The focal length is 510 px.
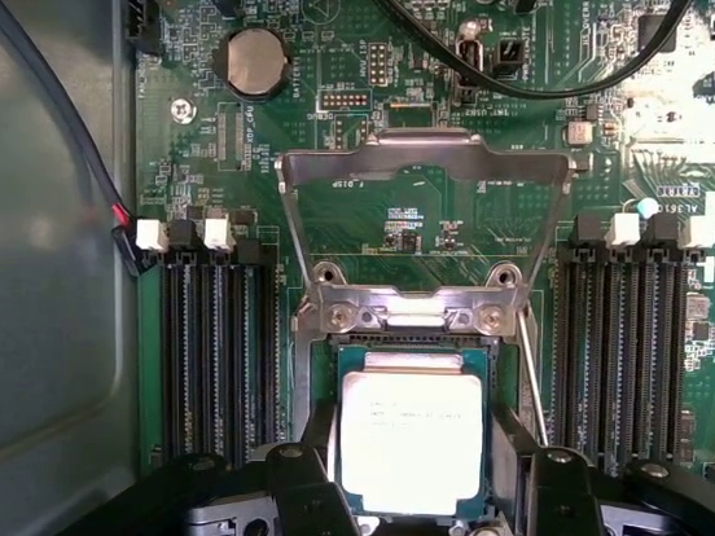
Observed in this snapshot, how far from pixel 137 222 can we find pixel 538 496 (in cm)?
12.7

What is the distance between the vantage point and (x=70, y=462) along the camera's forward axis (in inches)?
5.58

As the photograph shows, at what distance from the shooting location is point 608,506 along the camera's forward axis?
9.3cm

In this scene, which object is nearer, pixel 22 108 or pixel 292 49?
pixel 22 108

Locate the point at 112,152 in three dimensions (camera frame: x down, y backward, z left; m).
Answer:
(-0.036, -0.160, 0.076)

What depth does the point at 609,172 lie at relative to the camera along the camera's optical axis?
0.511 feet

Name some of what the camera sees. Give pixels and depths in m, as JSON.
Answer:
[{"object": "cpu", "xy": [413, 438], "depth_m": 0.141}]

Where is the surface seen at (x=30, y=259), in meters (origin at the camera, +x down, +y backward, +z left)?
(-0.002, -0.126, 0.080)

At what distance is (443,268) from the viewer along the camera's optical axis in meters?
0.161

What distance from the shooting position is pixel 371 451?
14.1 cm

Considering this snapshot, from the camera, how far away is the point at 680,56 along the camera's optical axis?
0.153m

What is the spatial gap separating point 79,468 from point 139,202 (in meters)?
0.083

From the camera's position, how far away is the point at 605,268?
0.153 meters

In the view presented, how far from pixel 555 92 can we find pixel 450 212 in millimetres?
45

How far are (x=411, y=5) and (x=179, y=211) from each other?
9.9cm

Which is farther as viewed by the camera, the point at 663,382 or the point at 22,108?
the point at 663,382

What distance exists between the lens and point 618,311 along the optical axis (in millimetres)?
153

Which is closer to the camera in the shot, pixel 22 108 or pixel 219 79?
pixel 22 108
